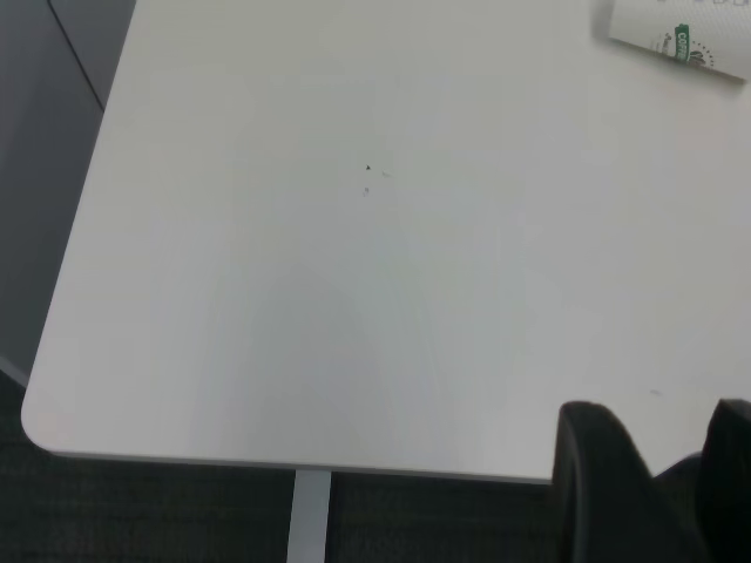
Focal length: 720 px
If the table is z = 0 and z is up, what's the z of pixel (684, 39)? approx. 22 millimeters
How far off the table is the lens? approx. 458 millimeters
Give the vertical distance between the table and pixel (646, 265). approx. 0 millimeters
